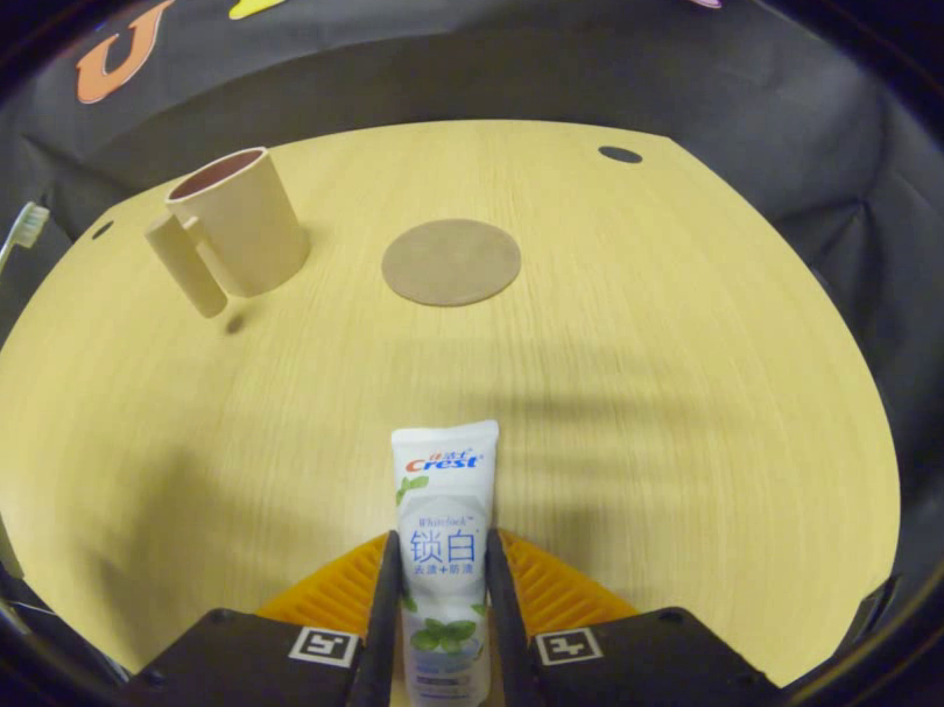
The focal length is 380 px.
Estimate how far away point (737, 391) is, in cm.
17.0
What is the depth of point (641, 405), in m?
0.172
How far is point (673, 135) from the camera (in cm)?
38.3
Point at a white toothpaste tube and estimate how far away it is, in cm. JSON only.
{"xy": [444, 457], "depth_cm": 15.4}
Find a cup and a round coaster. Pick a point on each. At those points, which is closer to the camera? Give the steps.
Cup: pixel (227, 241), depth ≈ 19.1 cm
Round coaster: pixel (450, 264), depth ≈ 23.4 cm
Compare the depths: 19.1 < 23.4
Closer: cup
